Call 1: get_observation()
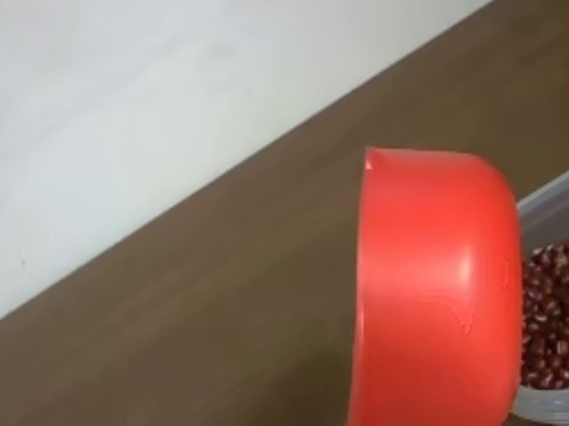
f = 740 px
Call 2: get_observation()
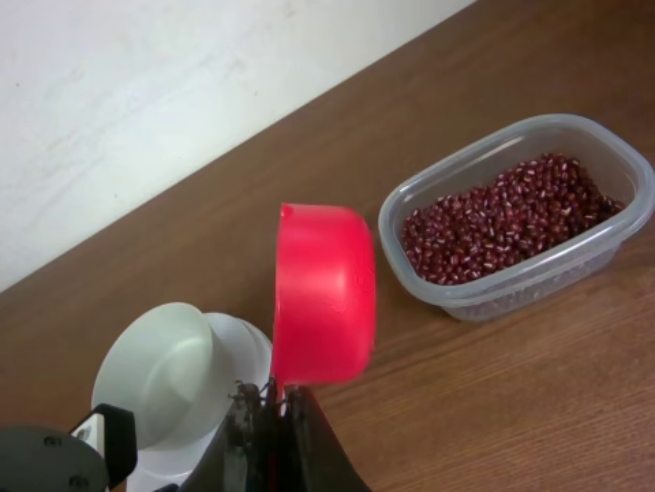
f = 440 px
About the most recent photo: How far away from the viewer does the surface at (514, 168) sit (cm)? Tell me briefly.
About 35.4 centimetres.
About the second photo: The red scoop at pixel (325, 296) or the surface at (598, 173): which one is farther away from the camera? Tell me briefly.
The surface at (598, 173) lies farther out.
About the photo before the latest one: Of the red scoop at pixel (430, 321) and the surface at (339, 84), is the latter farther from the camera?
Yes
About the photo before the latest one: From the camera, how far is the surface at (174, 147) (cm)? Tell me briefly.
Maybe 66.9 centimetres.
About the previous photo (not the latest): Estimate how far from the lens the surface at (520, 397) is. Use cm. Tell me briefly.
It's 29.1 centimetres away.
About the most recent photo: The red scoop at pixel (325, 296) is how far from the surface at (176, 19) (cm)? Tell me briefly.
I get 53.8 centimetres.
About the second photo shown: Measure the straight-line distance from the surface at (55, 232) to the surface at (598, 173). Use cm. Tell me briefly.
The distance is about 70.8 centimetres.
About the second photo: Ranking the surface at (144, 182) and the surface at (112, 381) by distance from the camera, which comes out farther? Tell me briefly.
The surface at (144, 182) is farther.
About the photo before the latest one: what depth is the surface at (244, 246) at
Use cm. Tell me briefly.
About 59.5 centimetres from the camera.
